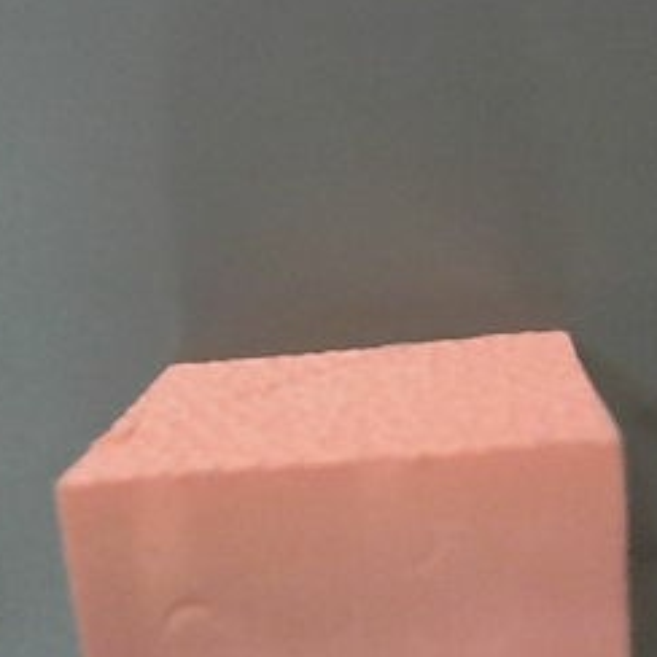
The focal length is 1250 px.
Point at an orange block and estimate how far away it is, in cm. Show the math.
Pixel: (348, 558)
Opposite edges: (82, 635), (625, 601)
Size in the image = sqrt((625 - 82)^2 + (635 - 601)^2) = 544 px
Real size ≈ 5.4 cm
Distance = focal length * real size / size in the image = 1250 * 5.4 / 544 = 12.4 cm
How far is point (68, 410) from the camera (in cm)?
18.9
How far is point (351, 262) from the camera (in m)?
0.182
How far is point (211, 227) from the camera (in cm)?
18.4
